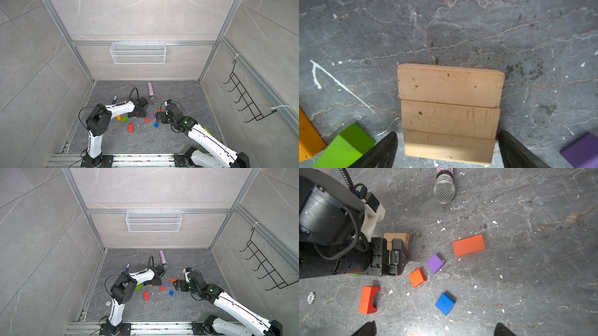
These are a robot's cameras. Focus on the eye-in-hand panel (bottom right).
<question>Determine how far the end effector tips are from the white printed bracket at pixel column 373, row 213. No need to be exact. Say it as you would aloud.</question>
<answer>twenty-two centimetres</answer>
